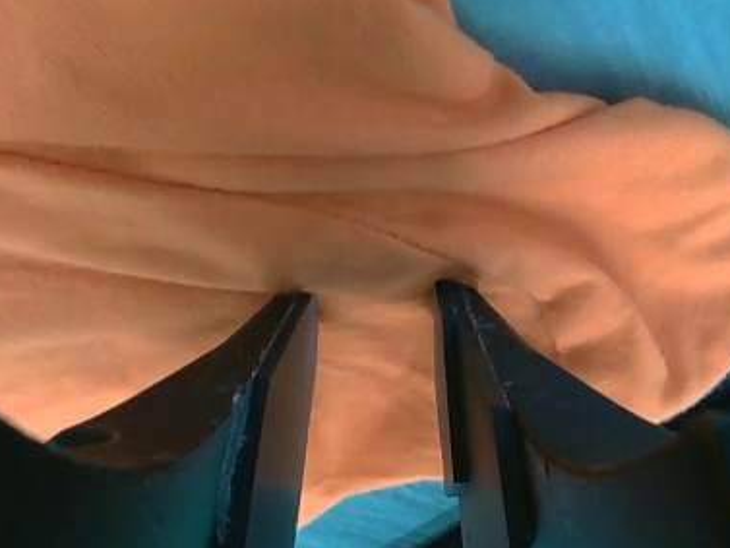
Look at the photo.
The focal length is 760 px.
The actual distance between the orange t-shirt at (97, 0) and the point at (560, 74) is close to 8 centimeters.
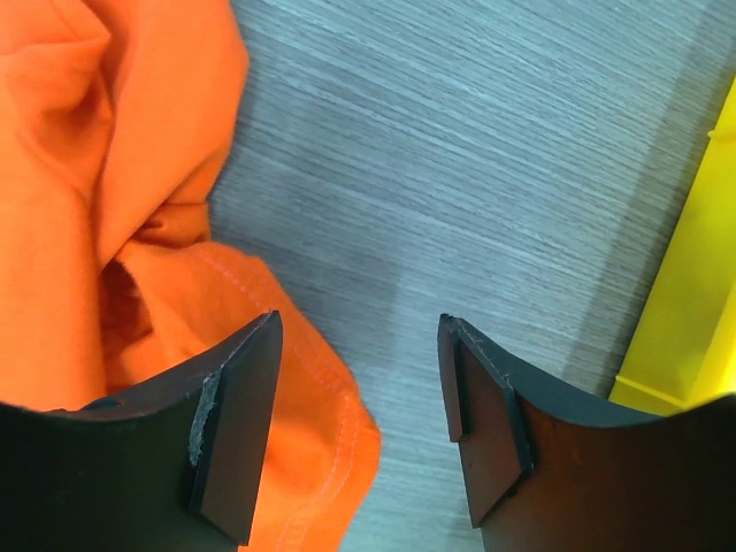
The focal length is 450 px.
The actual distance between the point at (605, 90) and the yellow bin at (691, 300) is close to 10 centimeters.
